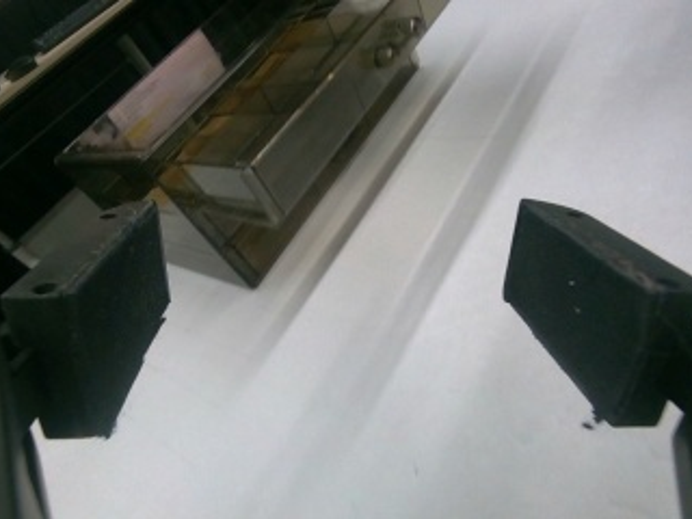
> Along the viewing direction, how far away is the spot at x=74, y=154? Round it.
29 cm.
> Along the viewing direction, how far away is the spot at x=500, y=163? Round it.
27 cm.
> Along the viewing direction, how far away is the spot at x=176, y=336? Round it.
29 cm.
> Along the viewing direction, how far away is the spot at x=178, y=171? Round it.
23 cm.
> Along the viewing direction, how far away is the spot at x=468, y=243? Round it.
24 cm.
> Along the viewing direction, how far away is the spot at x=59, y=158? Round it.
30 cm.
